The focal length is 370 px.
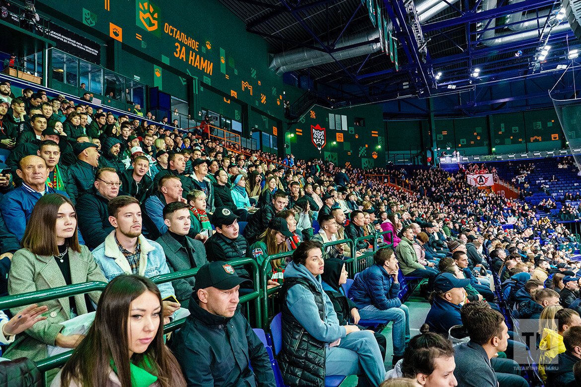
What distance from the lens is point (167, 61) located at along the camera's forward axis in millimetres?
14828

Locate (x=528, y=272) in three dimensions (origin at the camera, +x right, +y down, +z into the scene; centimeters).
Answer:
(438, 145, 683)

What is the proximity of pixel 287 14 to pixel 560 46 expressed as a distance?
48.8ft

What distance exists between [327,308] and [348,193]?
8.21 meters

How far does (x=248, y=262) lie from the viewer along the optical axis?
9.62 feet

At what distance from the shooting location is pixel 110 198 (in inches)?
139

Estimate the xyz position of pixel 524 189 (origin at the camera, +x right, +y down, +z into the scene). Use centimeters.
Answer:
(1870, -34, 2969)

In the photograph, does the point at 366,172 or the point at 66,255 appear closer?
the point at 66,255

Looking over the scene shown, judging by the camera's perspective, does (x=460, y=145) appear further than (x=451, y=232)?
Yes

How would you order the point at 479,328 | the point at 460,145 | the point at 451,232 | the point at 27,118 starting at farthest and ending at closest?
the point at 460,145, the point at 451,232, the point at 27,118, the point at 479,328

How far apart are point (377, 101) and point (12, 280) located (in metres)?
25.7

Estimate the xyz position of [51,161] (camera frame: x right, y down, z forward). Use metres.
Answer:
(-2.52, -0.34, 3.91)

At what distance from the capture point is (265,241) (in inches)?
161

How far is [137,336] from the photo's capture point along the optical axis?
1.52 meters

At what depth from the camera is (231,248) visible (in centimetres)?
350

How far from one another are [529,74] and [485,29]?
8.77 meters

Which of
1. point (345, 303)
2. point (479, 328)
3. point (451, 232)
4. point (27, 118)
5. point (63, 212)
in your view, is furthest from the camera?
point (451, 232)

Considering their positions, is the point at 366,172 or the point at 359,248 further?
the point at 366,172

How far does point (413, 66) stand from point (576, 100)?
15.3m

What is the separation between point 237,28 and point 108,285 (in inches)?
773

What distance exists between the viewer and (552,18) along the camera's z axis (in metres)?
16.2

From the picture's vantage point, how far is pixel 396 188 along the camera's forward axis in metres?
25.8

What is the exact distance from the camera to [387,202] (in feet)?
45.6
